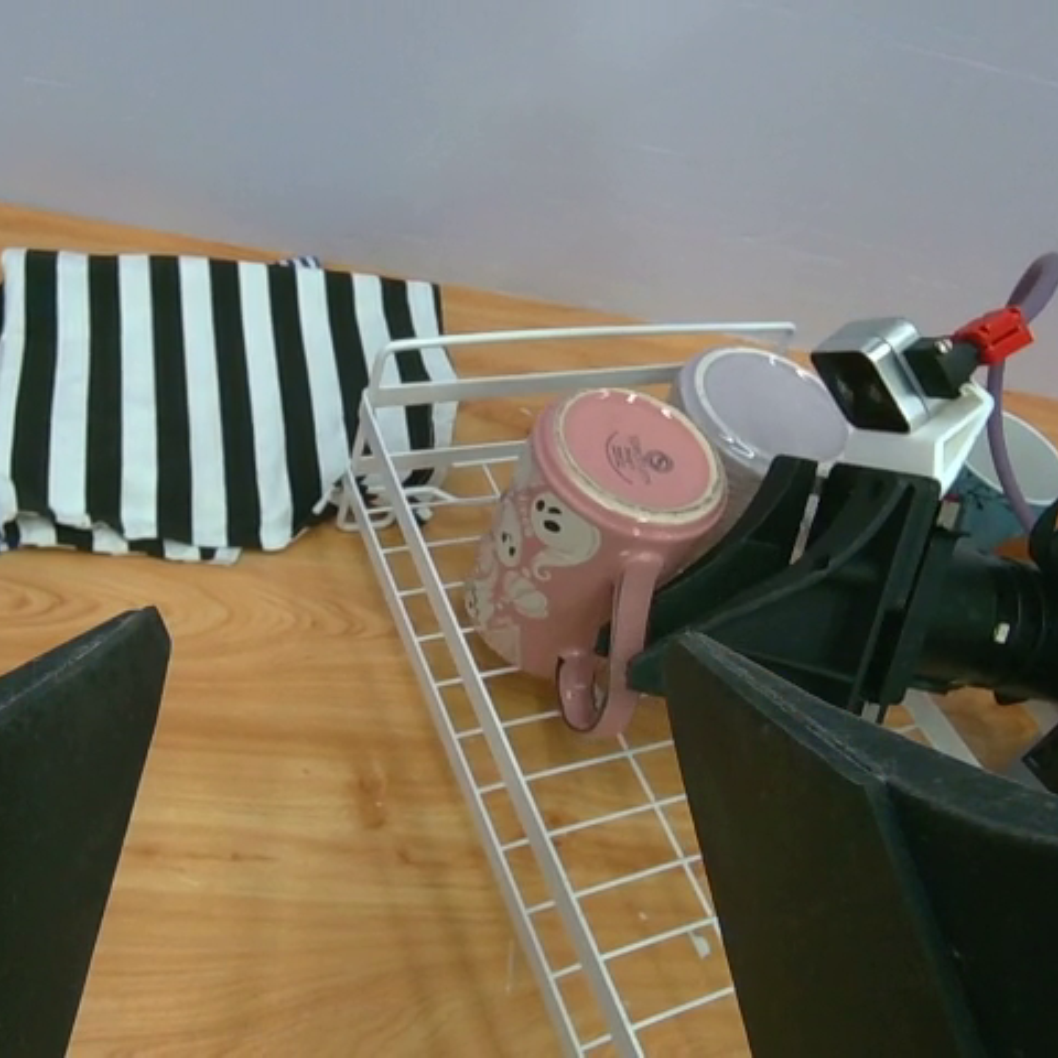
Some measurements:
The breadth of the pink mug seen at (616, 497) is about 7.6 centimetres.
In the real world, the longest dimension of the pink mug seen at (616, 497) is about 13.8 centimetres.
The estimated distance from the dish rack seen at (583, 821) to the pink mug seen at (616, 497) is 17.9 centimetres.
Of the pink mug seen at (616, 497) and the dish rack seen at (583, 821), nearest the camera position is the pink mug.
